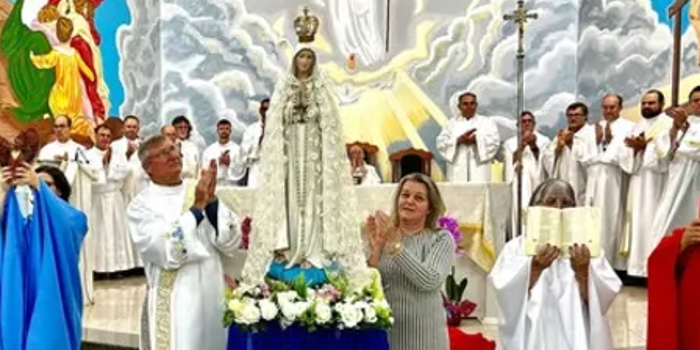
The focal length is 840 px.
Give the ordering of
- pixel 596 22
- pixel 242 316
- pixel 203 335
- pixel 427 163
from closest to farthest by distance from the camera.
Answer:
1. pixel 242 316
2. pixel 203 335
3. pixel 427 163
4. pixel 596 22

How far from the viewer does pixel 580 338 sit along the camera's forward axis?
429cm

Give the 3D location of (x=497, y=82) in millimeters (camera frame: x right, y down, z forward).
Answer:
(1809, -1165, 11228)

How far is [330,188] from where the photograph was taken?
394cm

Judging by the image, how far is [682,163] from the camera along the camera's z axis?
27.0 ft

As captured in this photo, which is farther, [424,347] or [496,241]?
[496,241]

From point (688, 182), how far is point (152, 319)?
18.5 ft

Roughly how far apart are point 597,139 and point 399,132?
9.35 ft

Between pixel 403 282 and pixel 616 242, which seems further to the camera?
pixel 616 242

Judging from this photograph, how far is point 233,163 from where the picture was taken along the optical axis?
10.5 m

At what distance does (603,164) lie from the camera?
9120 mm

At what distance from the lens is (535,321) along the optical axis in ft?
14.1

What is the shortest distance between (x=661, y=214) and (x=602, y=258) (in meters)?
4.30

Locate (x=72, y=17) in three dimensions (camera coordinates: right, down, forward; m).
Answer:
(-3.57, -2.04, 10.47)

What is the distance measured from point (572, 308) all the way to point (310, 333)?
53.4 inches

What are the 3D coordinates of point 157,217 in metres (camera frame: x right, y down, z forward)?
(-1.02, 0.22, 4.31)

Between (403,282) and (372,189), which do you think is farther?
(372,189)

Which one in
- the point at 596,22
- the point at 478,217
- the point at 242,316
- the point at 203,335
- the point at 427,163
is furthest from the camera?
the point at 596,22

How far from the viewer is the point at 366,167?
30.4 feet

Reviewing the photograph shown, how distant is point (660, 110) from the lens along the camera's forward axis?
9094 mm

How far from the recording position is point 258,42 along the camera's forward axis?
1146 cm

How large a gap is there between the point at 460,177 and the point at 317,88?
21.9ft

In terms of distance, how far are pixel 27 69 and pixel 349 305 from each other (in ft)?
25.5
